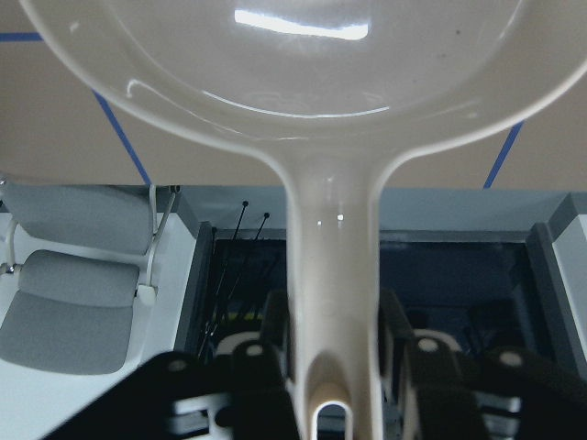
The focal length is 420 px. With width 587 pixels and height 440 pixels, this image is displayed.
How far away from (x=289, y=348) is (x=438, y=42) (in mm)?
137

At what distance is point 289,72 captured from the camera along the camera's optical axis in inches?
7.11

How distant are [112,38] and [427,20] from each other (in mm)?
126

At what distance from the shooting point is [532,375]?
0.096 meters

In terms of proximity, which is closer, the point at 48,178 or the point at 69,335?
the point at 48,178

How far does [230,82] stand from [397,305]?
11.3 cm

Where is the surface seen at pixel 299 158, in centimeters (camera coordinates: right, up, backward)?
(0.1, 2.0, -14.2)

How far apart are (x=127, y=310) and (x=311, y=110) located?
1791mm

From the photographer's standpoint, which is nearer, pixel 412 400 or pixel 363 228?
pixel 412 400

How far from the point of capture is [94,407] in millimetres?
88

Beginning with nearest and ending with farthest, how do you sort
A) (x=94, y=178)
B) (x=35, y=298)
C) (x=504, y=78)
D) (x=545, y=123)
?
(x=504, y=78) < (x=545, y=123) < (x=94, y=178) < (x=35, y=298)

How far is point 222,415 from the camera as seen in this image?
9.9cm

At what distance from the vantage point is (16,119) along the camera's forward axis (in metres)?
0.520

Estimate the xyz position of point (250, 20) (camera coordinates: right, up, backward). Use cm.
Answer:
(-2.0, 8.4, -17.9)

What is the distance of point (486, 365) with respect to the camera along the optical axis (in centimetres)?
10.3

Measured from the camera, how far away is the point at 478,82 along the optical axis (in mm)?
170

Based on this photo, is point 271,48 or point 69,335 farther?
point 69,335

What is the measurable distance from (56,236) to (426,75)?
1677mm

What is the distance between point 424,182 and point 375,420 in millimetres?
470

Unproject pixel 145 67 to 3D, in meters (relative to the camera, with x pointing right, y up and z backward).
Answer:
(-0.061, 0.060, -0.169)

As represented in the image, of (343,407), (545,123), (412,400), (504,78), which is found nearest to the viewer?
(412,400)

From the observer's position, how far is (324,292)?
0.138 m

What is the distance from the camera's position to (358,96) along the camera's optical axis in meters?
0.180
